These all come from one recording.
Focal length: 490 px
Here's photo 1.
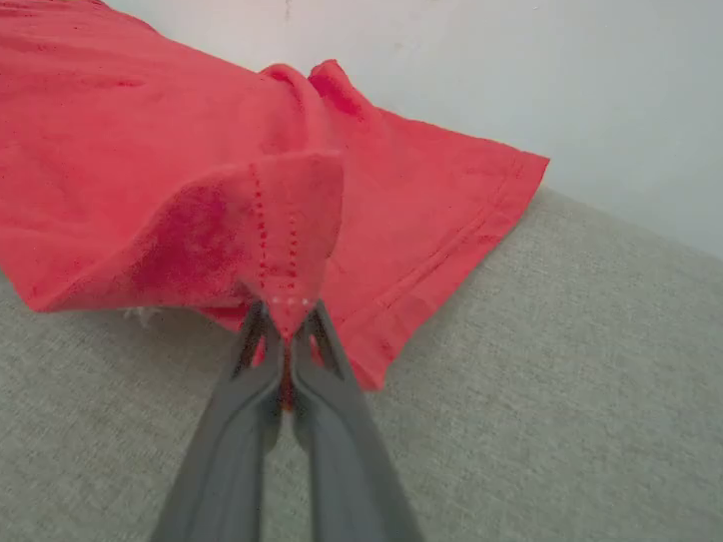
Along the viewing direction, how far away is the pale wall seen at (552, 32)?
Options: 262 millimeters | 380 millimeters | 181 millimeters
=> 380 millimeters
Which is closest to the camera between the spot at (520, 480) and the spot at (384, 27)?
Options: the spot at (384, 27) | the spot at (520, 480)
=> the spot at (520, 480)
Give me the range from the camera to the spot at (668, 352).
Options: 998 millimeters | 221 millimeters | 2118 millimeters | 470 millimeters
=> 221 millimeters
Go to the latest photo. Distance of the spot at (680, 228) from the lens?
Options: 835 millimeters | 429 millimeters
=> 429 millimeters
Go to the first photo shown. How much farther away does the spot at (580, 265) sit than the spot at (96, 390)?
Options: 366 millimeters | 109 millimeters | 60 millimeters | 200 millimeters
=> 109 millimeters
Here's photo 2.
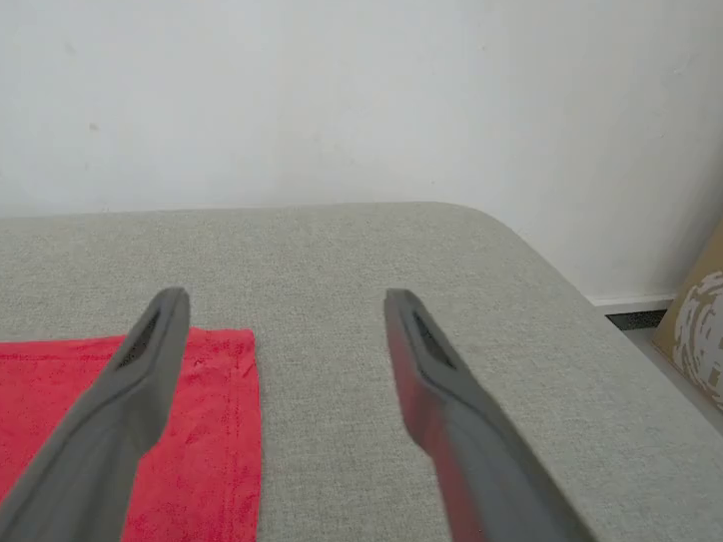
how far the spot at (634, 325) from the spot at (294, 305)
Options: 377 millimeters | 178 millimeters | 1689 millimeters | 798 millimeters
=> 798 millimeters
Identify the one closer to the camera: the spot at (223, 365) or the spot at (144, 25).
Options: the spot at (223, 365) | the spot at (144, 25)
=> the spot at (223, 365)
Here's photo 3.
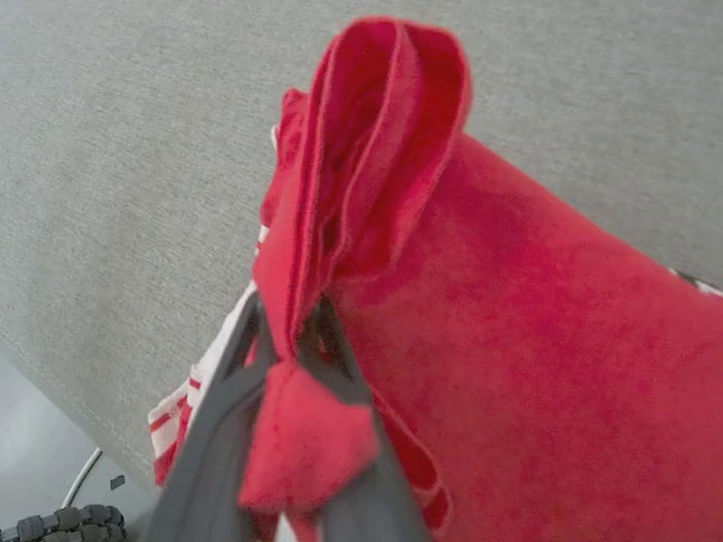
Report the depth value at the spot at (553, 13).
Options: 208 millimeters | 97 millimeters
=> 208 millimeters
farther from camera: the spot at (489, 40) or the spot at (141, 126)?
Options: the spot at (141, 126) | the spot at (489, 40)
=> the spot at (141, 126)
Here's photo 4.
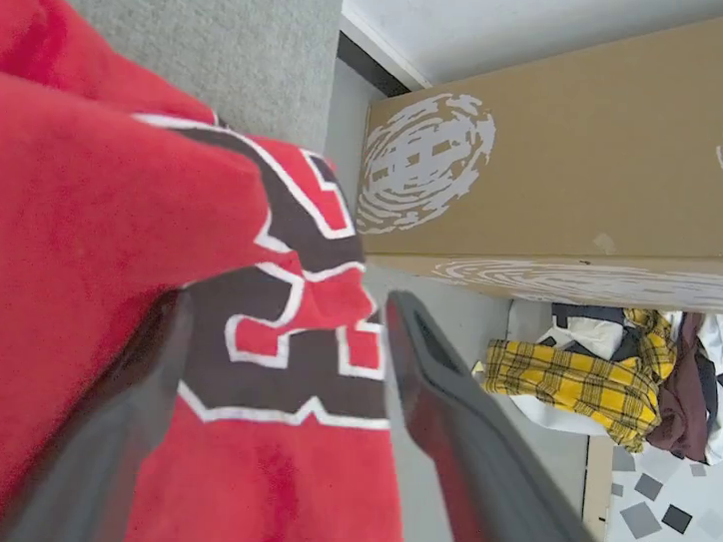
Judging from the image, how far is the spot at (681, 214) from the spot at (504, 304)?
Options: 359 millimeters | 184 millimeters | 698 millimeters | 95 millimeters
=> 698 millimeters
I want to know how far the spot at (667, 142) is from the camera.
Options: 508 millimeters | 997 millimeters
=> 508 millimeters
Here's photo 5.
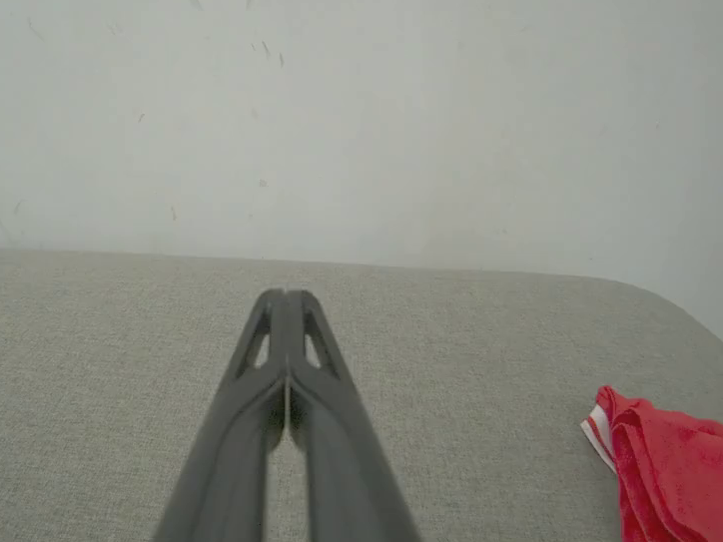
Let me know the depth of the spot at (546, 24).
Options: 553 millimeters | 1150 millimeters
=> 553 millimeters
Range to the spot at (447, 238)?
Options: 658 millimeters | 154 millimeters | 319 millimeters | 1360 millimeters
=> 658 millimeters
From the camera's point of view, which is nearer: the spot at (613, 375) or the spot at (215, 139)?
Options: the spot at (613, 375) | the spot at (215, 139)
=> the spot at (613, 375)
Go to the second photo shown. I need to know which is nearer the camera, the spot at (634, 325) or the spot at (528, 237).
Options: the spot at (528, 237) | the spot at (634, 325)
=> the spot at (528, 237)
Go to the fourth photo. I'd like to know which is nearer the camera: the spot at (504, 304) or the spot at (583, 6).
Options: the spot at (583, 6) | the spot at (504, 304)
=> the spot at (583, 6)
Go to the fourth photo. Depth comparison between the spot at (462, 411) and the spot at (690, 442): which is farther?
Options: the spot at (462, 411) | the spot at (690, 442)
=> the spot at (690, 442)
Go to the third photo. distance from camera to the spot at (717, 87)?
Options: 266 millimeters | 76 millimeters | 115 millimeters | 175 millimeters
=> 175 millimeters
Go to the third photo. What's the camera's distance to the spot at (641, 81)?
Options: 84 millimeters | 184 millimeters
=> 184 millimeters
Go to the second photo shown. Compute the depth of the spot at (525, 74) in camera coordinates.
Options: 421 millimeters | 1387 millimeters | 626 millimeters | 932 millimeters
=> 626 millimeters
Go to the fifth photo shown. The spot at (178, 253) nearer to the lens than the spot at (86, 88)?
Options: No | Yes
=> No
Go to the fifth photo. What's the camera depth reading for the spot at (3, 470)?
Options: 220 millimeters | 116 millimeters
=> 220 millimeters
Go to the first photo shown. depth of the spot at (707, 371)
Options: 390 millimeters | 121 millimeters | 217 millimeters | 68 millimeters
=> 217 millimeters
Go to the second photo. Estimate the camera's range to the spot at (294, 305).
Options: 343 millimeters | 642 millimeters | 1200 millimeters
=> 343 millimeters
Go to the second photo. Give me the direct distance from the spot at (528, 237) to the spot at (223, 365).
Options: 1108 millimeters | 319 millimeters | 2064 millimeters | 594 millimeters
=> 594 millimeters
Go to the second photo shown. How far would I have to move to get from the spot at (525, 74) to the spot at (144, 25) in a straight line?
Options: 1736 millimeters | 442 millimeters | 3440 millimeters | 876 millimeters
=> 442 millimeters
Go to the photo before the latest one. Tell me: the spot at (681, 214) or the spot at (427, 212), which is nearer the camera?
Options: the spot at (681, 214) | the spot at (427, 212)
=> the spot at (681, 214)
